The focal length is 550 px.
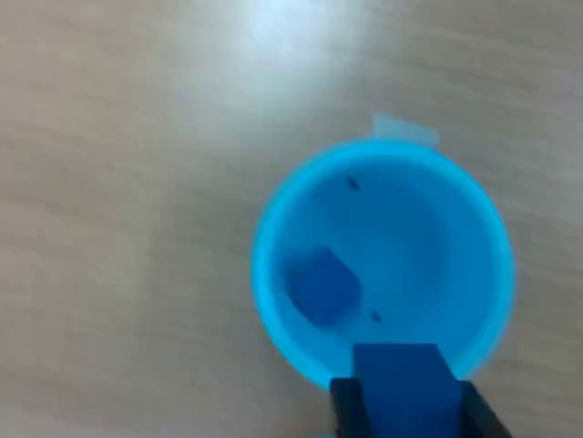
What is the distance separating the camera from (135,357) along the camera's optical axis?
0.300 meters

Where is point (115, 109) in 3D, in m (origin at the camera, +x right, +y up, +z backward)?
(-0.091, 0.057, -0.290)

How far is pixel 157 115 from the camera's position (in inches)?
11.39

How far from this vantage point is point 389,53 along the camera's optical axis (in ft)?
0.922

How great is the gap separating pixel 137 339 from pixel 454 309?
16.5cm

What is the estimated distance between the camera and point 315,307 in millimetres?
266

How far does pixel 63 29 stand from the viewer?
0.944 ft

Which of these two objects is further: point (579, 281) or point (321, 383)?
point (579, 281)

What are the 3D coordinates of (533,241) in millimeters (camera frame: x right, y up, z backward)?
(123, -10, -286)

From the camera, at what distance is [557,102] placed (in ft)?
0.917

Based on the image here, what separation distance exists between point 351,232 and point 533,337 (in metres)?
0.108

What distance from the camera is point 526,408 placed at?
0.293 m

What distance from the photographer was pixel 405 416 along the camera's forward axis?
0.135m

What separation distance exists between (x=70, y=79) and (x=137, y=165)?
0.055 m

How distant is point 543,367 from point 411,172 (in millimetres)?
136

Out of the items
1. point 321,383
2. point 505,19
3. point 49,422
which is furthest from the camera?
point 49,422

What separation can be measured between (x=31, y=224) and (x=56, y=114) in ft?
0.195

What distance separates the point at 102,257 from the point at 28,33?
12.1 cm

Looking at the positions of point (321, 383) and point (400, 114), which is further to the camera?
point (400, 114)

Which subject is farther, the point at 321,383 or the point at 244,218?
the point at 244,218

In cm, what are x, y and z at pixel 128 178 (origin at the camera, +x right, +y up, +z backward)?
(-8.5, 2.2, -29.3)

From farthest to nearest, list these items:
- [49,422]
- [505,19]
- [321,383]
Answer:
[49,422]
[505,19]
[321,383]

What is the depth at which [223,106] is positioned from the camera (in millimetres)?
287
